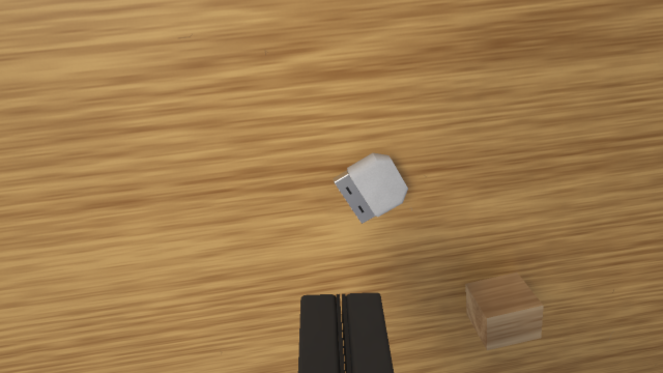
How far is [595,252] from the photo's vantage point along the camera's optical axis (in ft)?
0.870

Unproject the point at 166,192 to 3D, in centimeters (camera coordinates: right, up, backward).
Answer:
(-7.9, -0.3, -21.2)

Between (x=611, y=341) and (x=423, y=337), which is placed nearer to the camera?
(x=423, y=337)

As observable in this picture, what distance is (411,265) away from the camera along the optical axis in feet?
0.826

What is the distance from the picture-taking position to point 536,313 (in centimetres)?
24.1

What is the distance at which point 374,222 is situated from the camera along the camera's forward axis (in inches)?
9.25

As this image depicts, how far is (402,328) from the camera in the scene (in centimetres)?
27.3

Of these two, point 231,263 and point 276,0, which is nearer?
point 276,0

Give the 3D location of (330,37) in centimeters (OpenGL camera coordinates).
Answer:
(0.0, 6.4, -18.9)

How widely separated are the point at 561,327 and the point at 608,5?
0.655 feet

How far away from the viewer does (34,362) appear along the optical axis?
24.8 cm

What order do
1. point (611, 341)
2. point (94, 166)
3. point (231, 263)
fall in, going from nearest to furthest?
point (94, 166) → point (231, 263) → point (611, 341)

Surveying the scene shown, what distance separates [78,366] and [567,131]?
297mm

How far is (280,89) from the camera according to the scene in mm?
196

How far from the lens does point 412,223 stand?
0.238m

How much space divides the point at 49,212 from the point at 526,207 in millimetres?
243

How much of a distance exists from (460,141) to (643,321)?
0.665ft

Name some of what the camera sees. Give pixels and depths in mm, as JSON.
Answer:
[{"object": "plug", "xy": [372, 187], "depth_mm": 214}, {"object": "block", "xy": [503, 311], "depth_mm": 240}]
